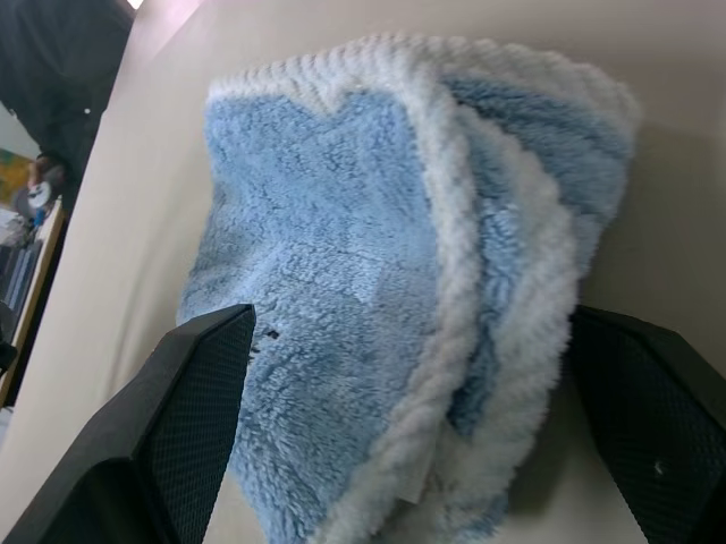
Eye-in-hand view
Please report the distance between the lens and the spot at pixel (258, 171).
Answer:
134 mm
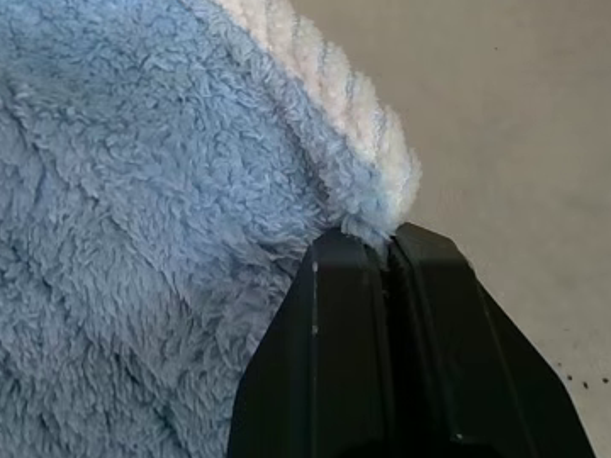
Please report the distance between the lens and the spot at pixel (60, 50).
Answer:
98 mm
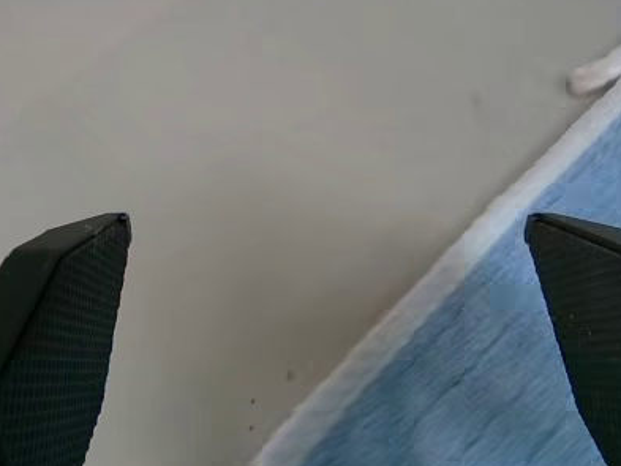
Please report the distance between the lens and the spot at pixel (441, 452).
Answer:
152 mm
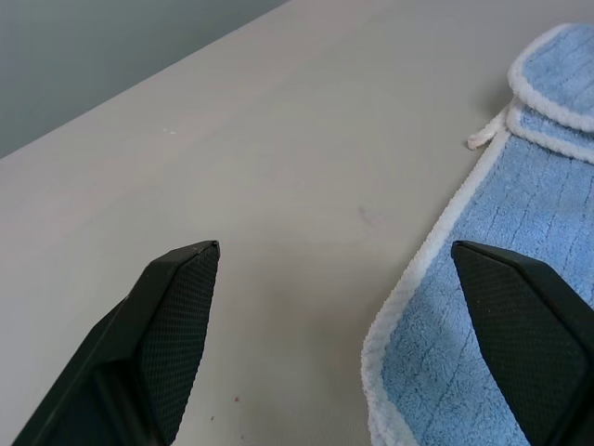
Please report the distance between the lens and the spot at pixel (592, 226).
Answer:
178 mm
